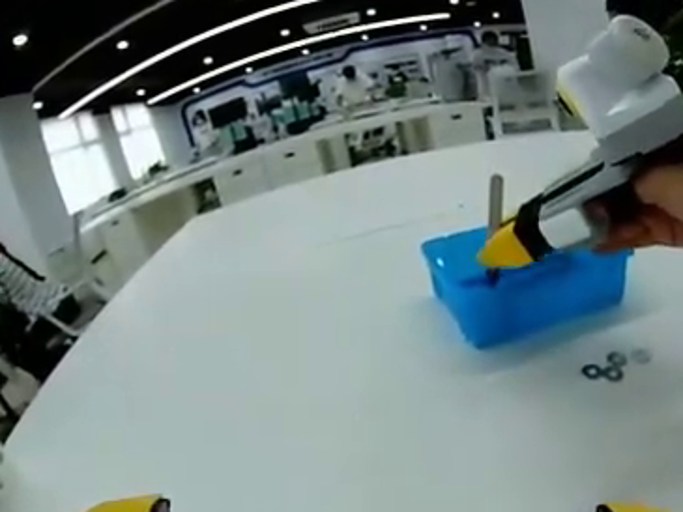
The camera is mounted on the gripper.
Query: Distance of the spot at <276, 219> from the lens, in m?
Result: 0.828 meters
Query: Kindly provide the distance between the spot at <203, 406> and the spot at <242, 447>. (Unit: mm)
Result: 77 millimeters
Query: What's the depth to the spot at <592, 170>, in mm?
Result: 224 millimeters
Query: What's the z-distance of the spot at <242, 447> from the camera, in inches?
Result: 10.4 inches
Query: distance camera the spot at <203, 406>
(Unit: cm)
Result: 32.1 centimeters
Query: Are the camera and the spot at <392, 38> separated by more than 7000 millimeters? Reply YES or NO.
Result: NO
